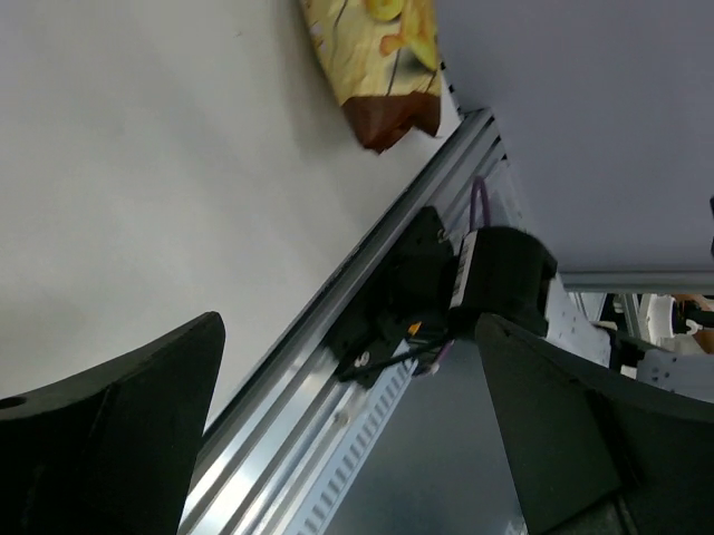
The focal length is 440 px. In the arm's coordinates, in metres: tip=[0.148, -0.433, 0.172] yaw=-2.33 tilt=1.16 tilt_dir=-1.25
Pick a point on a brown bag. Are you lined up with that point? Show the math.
Brown bag: pixel (375, 45)
Where the gripper would land if it went straight down: (156, 315)
Gap right in the image ≈ 0.109 m
Gap up in the image ≈ 0.189 m
Image right, in the arm's axes = (cos(yaw), sin(yaw)) = (cos(-2.33), sin(-2.33)) = (-0.688, -0.725)
Image up, in the arm's axes = (-sin(yaw), cos(yaw)) = (0.725, -0.688)
Move = gap right × image right + gap up × image up = 0.109 × (-0.688, -0.725) + 0.189 × (0.725, -0.688) = (0.062, -0.209) m
Goal = tip + move = (0.148, -0.433) + (0.062, -0.209) = (0.210, -0.642) m
Distance to move = √(0.062² + (-0.209)²) = 0.218 m
Lined up (within 0.02 m)? 0.218 ≥ 0.02, so no
